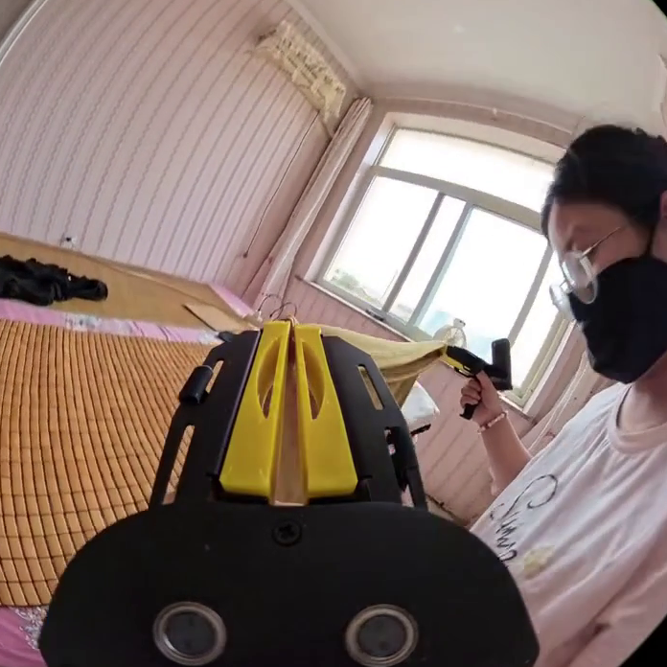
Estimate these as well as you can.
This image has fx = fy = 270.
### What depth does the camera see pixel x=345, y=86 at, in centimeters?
Depth: 205.7 centimeters.

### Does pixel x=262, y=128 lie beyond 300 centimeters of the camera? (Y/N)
N.

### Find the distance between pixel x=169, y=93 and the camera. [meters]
1.136 meters, roughly.

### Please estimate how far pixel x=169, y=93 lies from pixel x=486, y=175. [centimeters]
I'd say 264.5 centimeters.

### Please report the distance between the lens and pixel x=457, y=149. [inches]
83.8 inches or so.

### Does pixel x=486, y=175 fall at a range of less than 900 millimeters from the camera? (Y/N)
N.

